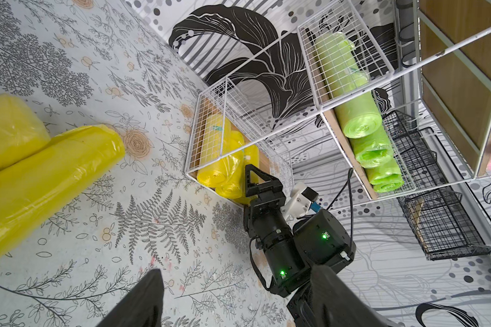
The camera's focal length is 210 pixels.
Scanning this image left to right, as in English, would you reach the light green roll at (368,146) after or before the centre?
After

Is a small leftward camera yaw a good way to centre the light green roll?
No

